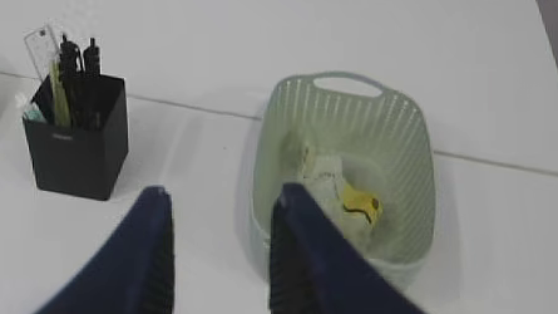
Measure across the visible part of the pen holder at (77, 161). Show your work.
Actual size: about 9.8 cm
Edges: (26, 138), (127, 138)
Size in the image = 127 - 26 = 101 px
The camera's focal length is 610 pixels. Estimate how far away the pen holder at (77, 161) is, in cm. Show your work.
Depth = focal length * actual size / size in the image = 610 * 9.8 / 101 = 59.2 cm
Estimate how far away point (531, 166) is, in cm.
66.6
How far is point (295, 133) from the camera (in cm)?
65.6
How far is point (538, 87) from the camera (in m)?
0.764
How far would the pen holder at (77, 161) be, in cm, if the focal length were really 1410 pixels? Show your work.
Depth = focal length * actual size / size in the image = 1410 * 9.8 / 101 = 136.8 cm
